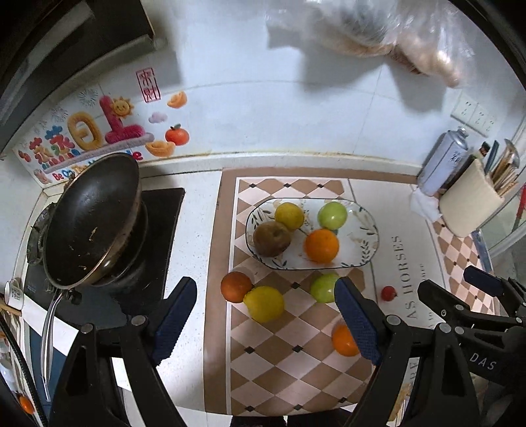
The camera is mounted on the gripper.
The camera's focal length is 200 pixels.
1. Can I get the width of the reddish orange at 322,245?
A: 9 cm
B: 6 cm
B
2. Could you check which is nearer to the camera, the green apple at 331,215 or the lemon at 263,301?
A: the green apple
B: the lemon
B
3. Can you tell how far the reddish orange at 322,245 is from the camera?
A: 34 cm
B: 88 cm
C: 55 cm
A
